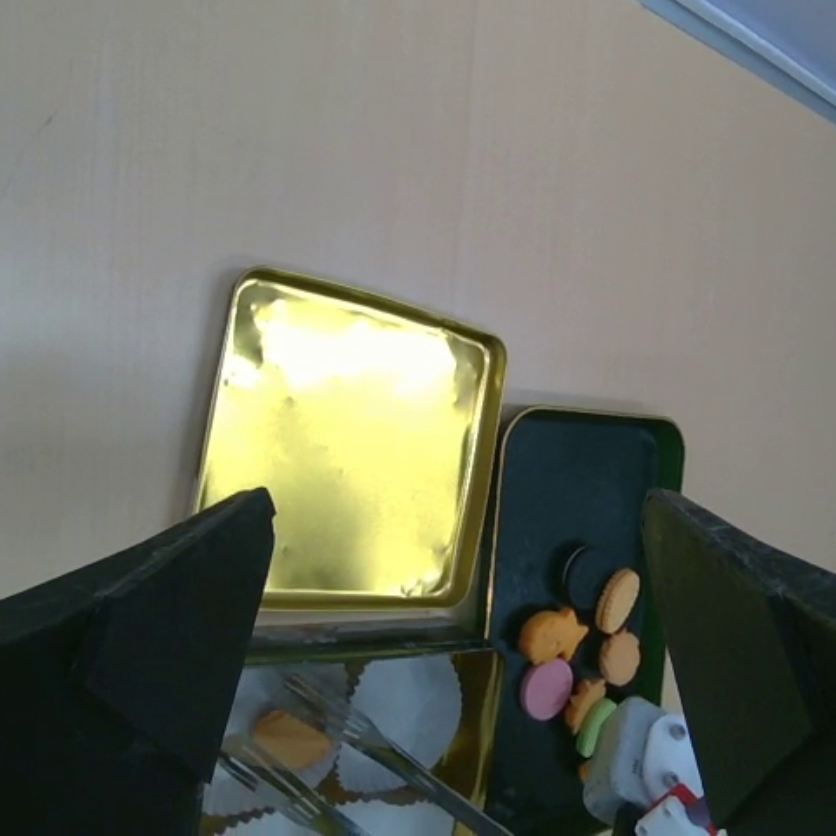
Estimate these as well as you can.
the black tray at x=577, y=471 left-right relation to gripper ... Right.
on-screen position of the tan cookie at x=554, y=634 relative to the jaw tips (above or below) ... Below.
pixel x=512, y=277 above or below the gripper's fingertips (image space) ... Above.
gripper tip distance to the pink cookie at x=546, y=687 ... 36.9 cm.
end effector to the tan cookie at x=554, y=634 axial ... 10.2 cm.
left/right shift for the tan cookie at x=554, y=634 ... 5.5 cm right.
